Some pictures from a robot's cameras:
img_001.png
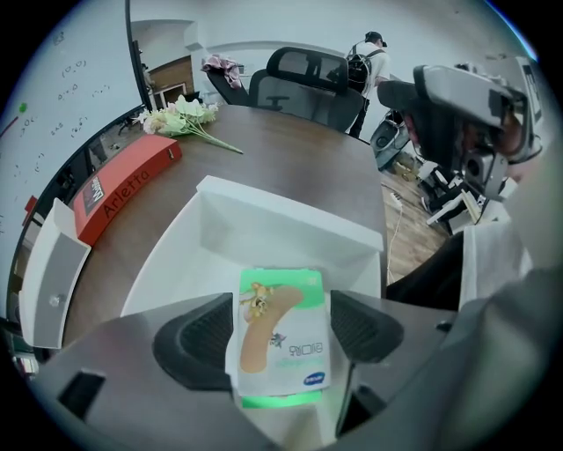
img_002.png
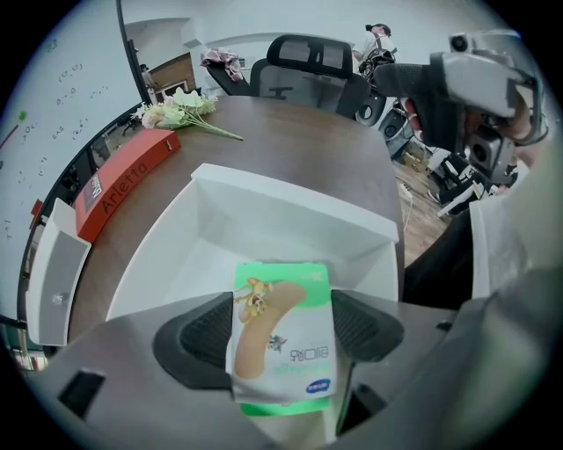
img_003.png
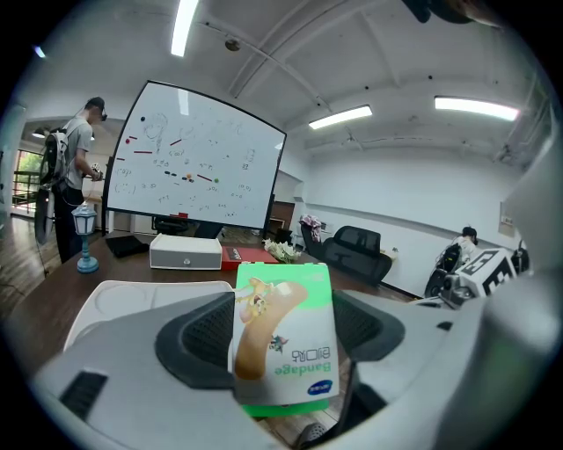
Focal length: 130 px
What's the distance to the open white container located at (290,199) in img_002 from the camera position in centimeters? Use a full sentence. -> The z-distance from the camera to the open white container located at (290,199) in img_002 is 8.6 cm.
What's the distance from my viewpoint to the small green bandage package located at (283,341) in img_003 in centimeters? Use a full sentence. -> Seen from the camera, the small green bandage package located at (283,341) in img_003 lies at a depth of 6.8 cm.
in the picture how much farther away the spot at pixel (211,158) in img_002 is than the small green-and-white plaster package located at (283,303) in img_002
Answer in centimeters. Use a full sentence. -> The range offset of the spot at pixel (211,158) in img_002 beyond the small green-and-white plaster package located at (283,303) in img_002 is 10.5 cm.
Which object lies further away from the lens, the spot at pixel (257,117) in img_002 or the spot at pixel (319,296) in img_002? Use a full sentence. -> Seen from the camera, of the spot at pixel (257,117) in img_002 and the spot at pixel (319,296) in img_002 the further one is the spot at pixel (257,117) in img_002.
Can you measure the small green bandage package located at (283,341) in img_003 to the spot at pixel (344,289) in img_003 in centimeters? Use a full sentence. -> Measured in 3D, the distance from the small green bandage package located at (283,341) in img_003 to the spot at pixel (344,289) in img_003 is 55.5 cm.
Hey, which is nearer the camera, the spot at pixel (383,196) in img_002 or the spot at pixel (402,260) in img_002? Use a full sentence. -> Out of the spot at pixel (383,196) in img_002 and the spot at pixel (402,260) in img_002, closest to the camera is the spot at pixel (402,260) in img_002.
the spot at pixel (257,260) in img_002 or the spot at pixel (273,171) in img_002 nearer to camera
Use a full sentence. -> Looking at the spot at pixel (257,260) in img_002 and the spot at pixel (273,171) in img_002, what sits nearer the lens is the spot at pixel (257,260) in img_002.
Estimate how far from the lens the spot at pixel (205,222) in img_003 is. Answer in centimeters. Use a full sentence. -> The camera depth at the spot at pixel (205,222) in img_003 is 85.1 cm.
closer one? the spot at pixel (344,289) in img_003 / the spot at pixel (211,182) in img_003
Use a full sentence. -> Between the spot at pixel (211,182) in img_003 and the spot at pixel (344,289) in img_003, the nearer to the camera turns out to be the spot at pixel (344,289) in img_003.
